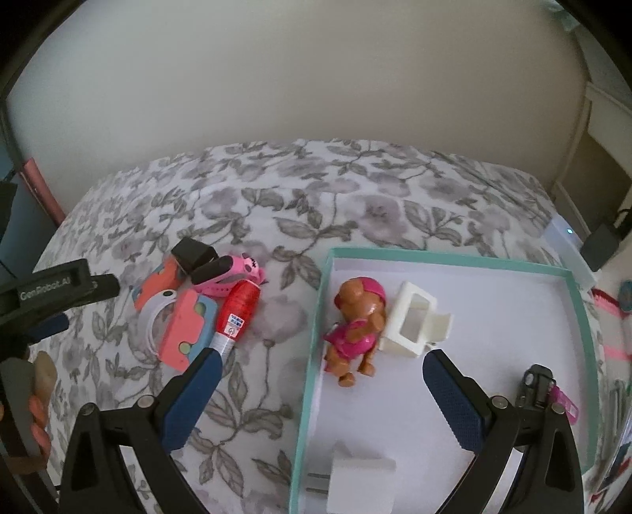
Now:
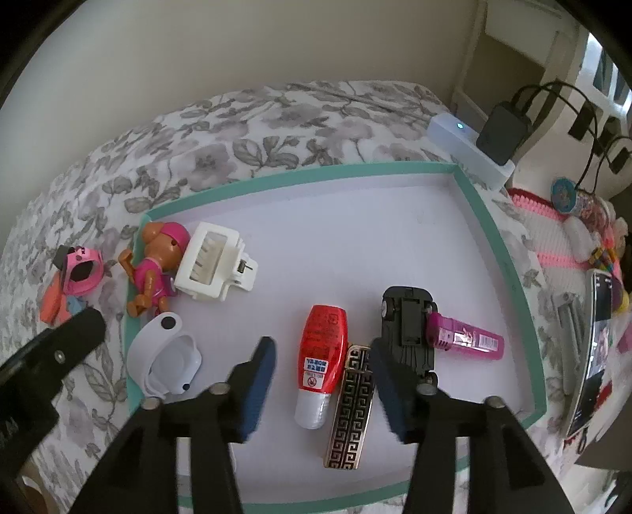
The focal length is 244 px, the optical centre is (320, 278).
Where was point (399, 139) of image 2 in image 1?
[526, 235]
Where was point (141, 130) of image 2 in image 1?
[279, 146]
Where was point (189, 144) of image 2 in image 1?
[350, 184]
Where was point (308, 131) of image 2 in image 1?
[462, 210]
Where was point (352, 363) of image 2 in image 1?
hidden
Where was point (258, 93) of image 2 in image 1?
[407, 152]
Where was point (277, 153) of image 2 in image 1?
[443, 227]
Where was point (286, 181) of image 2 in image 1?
[467, 262]
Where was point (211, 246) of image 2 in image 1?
[417, 307]
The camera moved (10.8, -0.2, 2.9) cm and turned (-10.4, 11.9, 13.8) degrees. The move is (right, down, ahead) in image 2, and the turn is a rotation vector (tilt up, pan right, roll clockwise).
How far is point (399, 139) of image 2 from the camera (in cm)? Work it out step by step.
In image 1: (526, 235)
Lens distortion: too large to triangulate
Estimated depth ≈ 23.4 cm
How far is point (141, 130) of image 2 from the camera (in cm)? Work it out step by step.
In image 1: (279, 146)
Lens distortion: too large to triangulate
Estimated depth ≈ 27.8 cm
